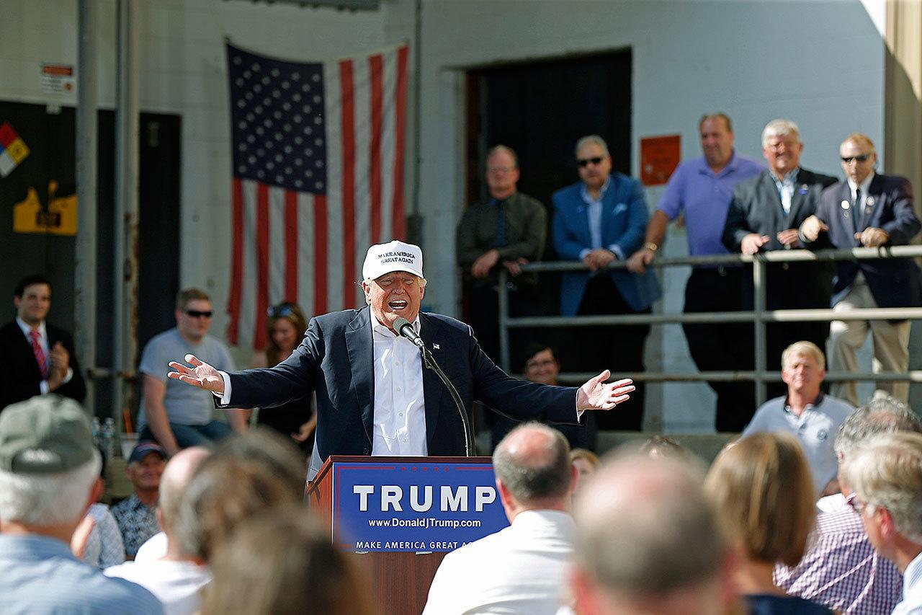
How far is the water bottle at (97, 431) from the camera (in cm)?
1795.3
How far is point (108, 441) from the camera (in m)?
18.000
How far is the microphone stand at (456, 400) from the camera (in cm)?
960.2
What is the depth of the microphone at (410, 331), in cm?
972.7
